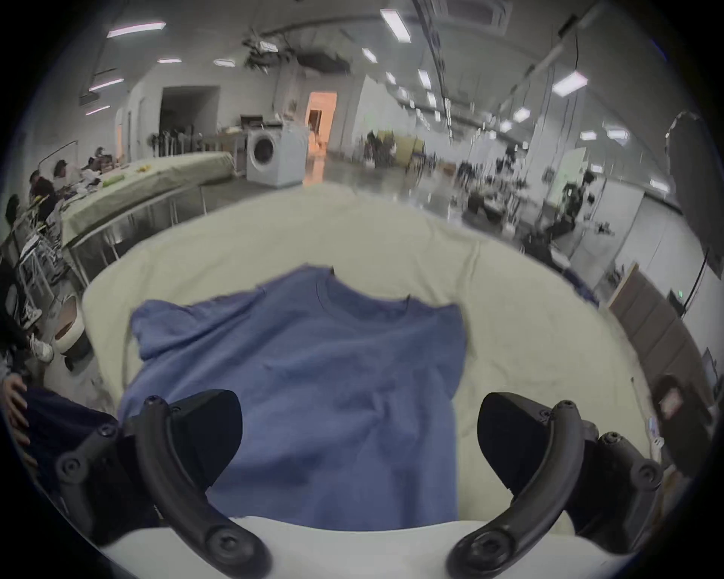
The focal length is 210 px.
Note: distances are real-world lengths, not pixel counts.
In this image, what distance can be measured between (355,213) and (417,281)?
374 millimetres

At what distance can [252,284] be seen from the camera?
0.33 m

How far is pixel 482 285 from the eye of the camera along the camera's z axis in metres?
0.49

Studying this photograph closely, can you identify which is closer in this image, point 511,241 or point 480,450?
point 480,450

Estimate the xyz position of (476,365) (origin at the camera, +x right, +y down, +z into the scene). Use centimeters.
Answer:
(17.4, 11.5, 28.3)

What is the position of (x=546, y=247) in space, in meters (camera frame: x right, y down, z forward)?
(2.150, -0.499, 1.866)

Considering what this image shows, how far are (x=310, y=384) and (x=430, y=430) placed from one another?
0.462ft

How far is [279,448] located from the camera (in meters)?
0.15

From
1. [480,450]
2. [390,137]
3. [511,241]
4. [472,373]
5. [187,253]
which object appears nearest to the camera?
[480,450]

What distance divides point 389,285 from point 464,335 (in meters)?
0.16

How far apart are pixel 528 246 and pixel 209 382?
9.760 feet

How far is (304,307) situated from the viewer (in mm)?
300

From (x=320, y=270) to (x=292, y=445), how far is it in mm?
278

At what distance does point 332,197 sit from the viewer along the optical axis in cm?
80.2

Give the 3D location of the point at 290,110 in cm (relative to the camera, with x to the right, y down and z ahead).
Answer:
(-238.5, -604.8, 524.5)

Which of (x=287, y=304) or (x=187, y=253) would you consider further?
(x=187, y=253)

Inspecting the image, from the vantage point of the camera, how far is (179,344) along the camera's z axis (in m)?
0.20

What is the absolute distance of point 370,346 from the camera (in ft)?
0.86

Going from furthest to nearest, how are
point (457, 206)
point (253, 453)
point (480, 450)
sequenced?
point (457, 206) > point (480, 450) > point (253, 453)

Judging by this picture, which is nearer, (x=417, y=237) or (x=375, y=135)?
(x=417, y=237)

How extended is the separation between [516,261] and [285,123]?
2.53 m

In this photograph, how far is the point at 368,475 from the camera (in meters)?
0.15

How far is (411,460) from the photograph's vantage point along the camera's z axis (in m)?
0.17
